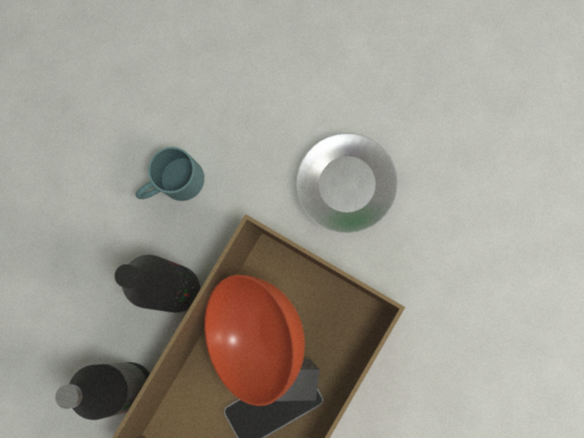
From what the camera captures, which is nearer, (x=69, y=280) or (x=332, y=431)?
(x=332, y=431)

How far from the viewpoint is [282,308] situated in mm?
1257

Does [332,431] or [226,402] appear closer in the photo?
[332,431]

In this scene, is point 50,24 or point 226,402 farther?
point 50,24

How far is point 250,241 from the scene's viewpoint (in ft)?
4.758

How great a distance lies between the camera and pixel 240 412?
1465 mm

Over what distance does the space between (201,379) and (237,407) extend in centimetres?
7.3

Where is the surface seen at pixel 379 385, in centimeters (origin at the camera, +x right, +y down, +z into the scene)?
(13.5, 25.8, 146.1)

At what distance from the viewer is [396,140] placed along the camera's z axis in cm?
150.8

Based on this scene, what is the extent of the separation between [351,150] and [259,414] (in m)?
0.438

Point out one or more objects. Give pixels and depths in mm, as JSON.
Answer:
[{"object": "bottle", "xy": [158, 284], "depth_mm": 1291}, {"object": "mug", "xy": [173, 175], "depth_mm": 1532}]

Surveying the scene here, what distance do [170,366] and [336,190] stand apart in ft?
1.242

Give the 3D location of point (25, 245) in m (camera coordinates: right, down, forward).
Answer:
(-0.436, 0.044, 1.545)

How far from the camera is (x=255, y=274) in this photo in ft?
4.917

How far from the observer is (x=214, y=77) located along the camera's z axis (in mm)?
1551

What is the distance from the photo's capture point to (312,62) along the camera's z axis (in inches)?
60.54

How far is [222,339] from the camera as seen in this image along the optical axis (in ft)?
4.565

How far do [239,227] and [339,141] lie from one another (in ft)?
0.847
